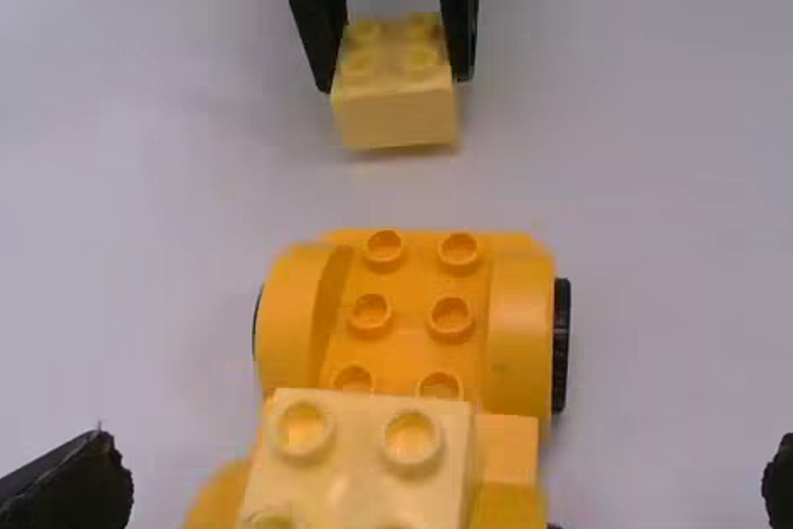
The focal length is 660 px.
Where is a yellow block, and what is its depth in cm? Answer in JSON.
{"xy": [392, 93], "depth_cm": 17.0}
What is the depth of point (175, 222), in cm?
18.6
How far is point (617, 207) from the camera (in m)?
0.17
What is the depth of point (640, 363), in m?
0.14
